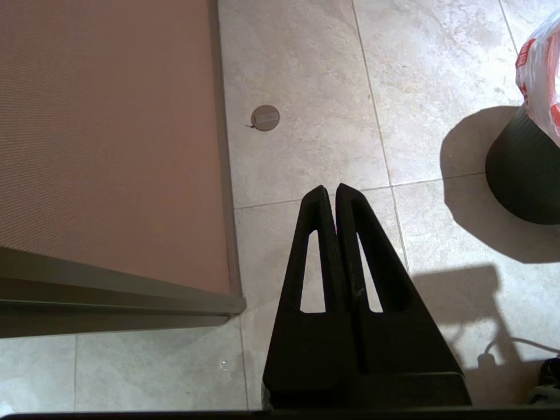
[request] Estimate depth: the surface at column 484, row 44.
[reply] approx. 79.1 cm
[request] Looking at this photo, what's the depth of the surface at column 196, row 177?
[reply] approx. 51.4 cm
[request] Find the distance between the surface at column 94, row 337 and the camera.
[reply] approx. 68.1 cm
[request] What's the spatial distance between the surface at column 296, row 118 and the surface at column 94, row 337?
[reply] approx. 55.9 cm
[request] From the camera, how far is the surface at column 296, row 118?
[reply] approx. 78.1 cm
[request] For this image, determine the depth of the surface at column 97, row 29.
[reply] approx. 30.3 cm
